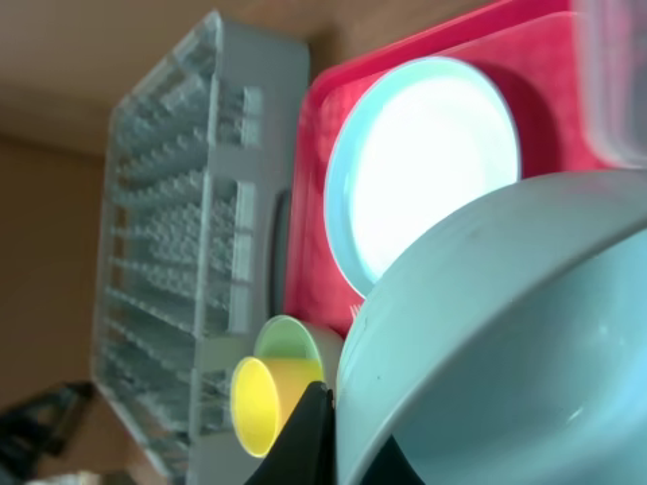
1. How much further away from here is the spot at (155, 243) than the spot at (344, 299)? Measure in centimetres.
38.8
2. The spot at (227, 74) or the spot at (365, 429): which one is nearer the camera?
spot at (365, 429)
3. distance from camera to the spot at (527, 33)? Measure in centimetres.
26.9
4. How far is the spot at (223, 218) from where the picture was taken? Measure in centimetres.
42.9
